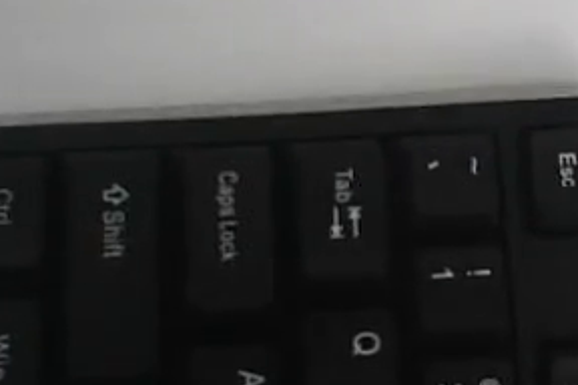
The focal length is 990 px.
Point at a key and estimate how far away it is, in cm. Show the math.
Position in the image: (109, 305)
Edges: (111, 153), (111, 379)
Size in the image = 379 − 153 = 226 px
Actual size ≈ 3.8 cm
Depth = focal length × actual size / size in the image = 990 × 3.8 / 226 = 16.6 cm
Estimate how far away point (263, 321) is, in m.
0.158
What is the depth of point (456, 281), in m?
0.159
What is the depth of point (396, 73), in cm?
18.7
